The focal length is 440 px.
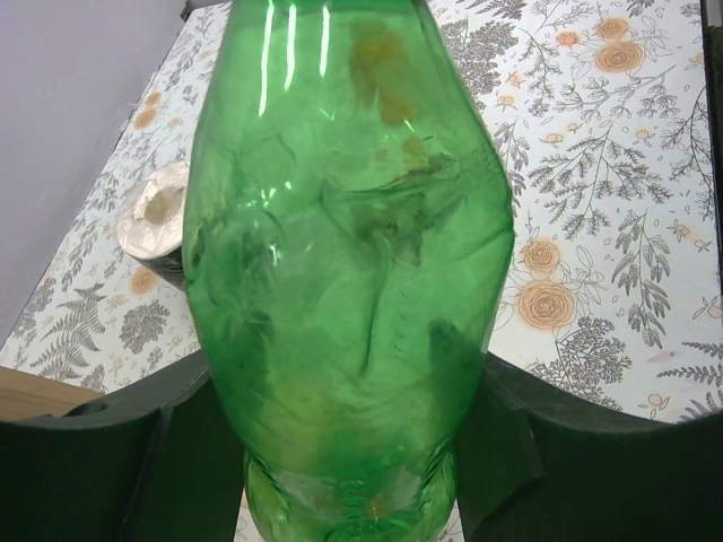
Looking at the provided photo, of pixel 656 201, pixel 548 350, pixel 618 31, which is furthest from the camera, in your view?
pixel 618 31

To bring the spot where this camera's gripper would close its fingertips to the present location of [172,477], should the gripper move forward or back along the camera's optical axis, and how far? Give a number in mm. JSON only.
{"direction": "back", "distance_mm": 74}

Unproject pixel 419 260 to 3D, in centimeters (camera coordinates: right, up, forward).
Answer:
(1.0, 0.2, 6.3)

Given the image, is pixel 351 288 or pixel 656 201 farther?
pixel 656 201

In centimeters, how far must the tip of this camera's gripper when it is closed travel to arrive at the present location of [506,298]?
22.7

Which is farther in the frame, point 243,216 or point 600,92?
point 600,92

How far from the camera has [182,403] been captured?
80mm

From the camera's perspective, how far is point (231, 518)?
0.112 meters

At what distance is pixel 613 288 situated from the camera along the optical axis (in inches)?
12.52

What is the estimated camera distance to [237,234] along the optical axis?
0.201 ft

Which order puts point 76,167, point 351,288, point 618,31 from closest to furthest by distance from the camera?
1. point 351,288
2. point 618,31
3. point 76,167

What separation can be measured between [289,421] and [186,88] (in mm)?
693

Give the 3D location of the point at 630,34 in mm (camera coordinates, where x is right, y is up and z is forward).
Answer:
(264, 229, 416)

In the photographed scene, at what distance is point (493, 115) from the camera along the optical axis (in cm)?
42.7

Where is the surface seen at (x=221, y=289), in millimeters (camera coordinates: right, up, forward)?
(-19, -2, 65)

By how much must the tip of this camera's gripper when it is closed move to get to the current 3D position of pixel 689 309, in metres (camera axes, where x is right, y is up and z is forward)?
(0.229, -0.006, 0.146)

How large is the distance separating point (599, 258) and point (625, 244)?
0.021 m

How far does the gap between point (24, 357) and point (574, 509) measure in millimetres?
611

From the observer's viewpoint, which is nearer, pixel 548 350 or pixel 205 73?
pixel 548 350

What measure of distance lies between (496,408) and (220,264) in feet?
0.190

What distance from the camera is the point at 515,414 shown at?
0.246 ft

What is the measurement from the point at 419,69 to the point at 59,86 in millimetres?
714

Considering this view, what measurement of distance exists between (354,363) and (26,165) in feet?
2.234

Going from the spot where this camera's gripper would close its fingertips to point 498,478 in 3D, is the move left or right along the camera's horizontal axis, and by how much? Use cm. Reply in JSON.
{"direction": "right", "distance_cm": 2.9}

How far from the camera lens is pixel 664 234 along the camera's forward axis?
0.323m

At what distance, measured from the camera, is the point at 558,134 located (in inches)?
15.45

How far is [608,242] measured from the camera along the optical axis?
1.098ft
